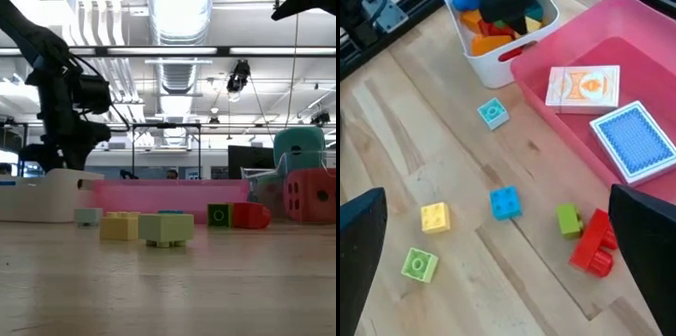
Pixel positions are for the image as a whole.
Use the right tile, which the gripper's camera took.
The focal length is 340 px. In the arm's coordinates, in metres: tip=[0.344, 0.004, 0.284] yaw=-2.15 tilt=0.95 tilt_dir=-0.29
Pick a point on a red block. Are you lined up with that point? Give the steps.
Red block: at (595, 245)
Where the gripper would land if lowered straight down: (590, 301)
Error right in the picture ≈ 0.015 m
Error up in the picture ≈ 0.048 m
Picture right, in the arm's axes = (cos(yaw), sin(yaw)) = (cos(-2.15), sin(-2.15)) = (-0.547, -0.837)
Picture up, in the arm's axes = (-sin(yaw), cos(yaw)) = (0.837, -0.547)
Move = error right × picture right + error up × picture up = 0.015 × (-0.547, -0.837) + 0.048 × (0.837, -0.547) = (0.032, -0.039) m
New position = tip + move = (0.344, 0.004) + (0.032, -0.039) = (0.376, -0.035) m
Length of the move = √(0.032² + (-0.039)²) = 0.050 m
Lined up (within 0.02 m)? 0.050 ≥ 0.02, so no
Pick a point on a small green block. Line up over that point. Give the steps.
Small green block: at (568, 218)
Where the gripper would land if lowered straight down: (590, 301)
Error right in the picture ≈ -0.007 m
Error up in the picture ≈ 0.079 m
Picture right, in the arm's axes = (cos(yaw), sin(yaw)) = (cos(-2.15), sin(-2.15)) = (-0.547, -0.837)
Picture up, in the arm's axes = (-sin(yaw), cos(yaw)) = (0.837, -0.547)
Move = error right × picture right + error up × picture up = -0.007 × (-0.547, -0.837) + 0.079 × (0.837, -0.547) = (0.070, -0.037) m
New position = tip + move = (0.344, 0.004) + (0.070, -0.037) = (0.414, -0.033) m
Length of the move = √(0.070² + (-0.037)²) = 0.079 m
Lined up already (within 0.02 m)? 0.079 ≥ 0.02, so no
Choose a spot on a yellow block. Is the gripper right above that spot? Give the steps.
Yellow block: at (436, 217)
Where the gripper would land if lowered straight down: (590, 301)
Error right in the picture ≈ -0.167 m
Error up in the picture ≈ 0.101 m
Picture right, in the arm's axes = (cos(yaw), sin(yaw)) = (cos(-2.15), sin(-2.15)) = (-0.547, -0.837)
Picture up, in the arm's axes = (-sin(yaw), cos(yaw)) = (0.837, -0.547)
Move = error right × picture right + error up × picture up = -0.167 × (-0.547, -0.837) + 0.101 × (0.837, -0.547) = (0.176, 0.085) m
New position = tip + move = (0.344, 0.004) + (0.176, 0.085) = (0.520, 0.089) m
Length of the move = √(0.176² + 0.085²) = 0.195 m
Lined up (within 0.02 m)? 0.195 ≥ 0.02, so no
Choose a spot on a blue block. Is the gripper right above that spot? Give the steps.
Blue block: at (506, 202)
Where the gripper would land if lowered straight down: (590, 301)
Error right in the picture ≈ -0.077 m
Error up in the picture ≈ 0.111 m
Picture right, in the arm's axes = (cos(yaw), sin(yaw)) = (cos(-2.15), sin(-2.15)) = (-0.547, -0.837)
Picture up, in the arm's axes = (-sin(yaw), cos(yaw)) = (0.837, -0.547)
Move = error right × picture right + error up × picture up = -0.077 × (-0.547, -0.837) + 0.111 × (0.837, -0.547) = (0.135, 0.004) m
New position = tip + move = (0.344, 0.004) + (0.135, 0.004) = (0.479, 0.008) m
Length of the move = √(0.135² + 0.004²) = 0.135 m
Lined up (within 0.02 m)? 0.135 ≥ 0.02, so no
